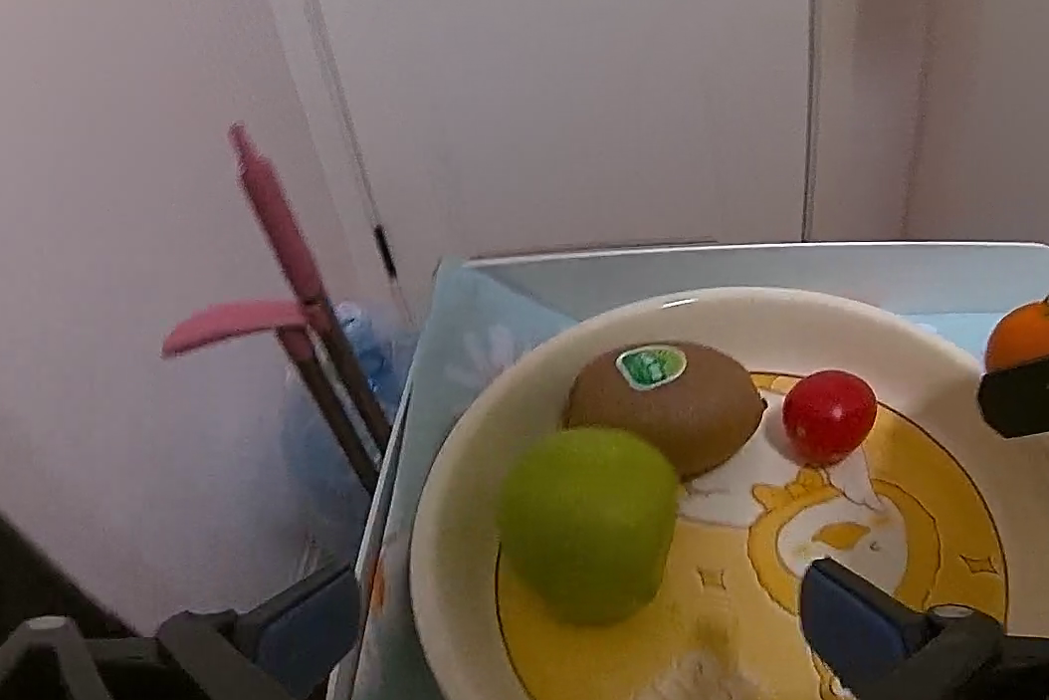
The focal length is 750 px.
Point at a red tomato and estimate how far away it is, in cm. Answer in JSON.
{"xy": [829, 411], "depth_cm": 23.4}
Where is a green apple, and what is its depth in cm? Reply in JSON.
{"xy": [586, 515], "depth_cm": 18.8}
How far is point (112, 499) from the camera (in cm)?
65.8
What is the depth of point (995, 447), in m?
0.221
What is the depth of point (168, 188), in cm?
76.5
